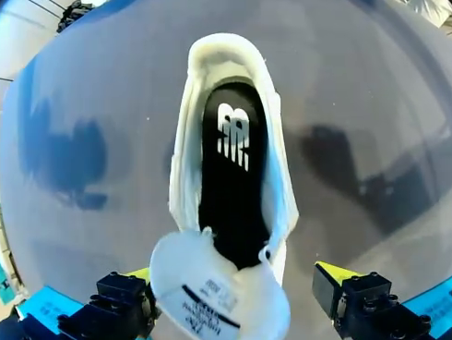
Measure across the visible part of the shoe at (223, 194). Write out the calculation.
Physical size ≈ 7.9 cm
Edges: (170, 190), (294, 201)
Size in the image = √((294 − 170)² + (201 − 190)²) = 124 px
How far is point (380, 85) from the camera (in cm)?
19.3
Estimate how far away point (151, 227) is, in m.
0.23
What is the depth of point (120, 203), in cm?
22.5
